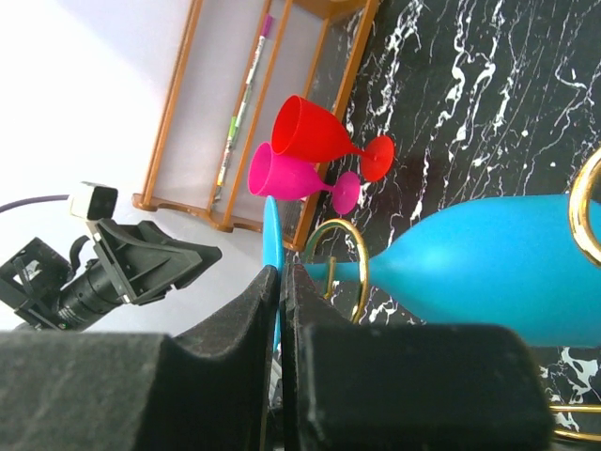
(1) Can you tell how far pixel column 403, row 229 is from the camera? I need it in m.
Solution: about 0.508 m
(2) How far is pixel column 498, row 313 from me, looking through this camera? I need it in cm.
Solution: about 15.7 cm
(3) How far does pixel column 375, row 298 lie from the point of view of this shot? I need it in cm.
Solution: about 53.3 cm
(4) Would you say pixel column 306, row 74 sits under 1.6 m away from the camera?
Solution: yes
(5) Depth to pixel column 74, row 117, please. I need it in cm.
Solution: about 65.3 cm
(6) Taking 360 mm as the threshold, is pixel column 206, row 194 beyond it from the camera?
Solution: yes
